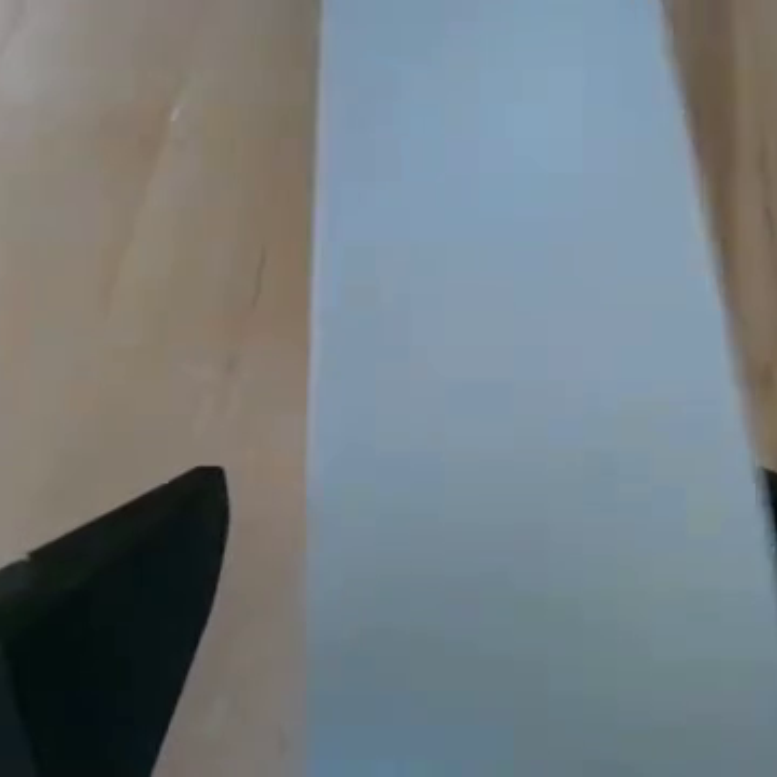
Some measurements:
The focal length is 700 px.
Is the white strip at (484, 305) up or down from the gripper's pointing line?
up
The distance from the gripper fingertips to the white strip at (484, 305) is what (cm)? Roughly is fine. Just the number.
3
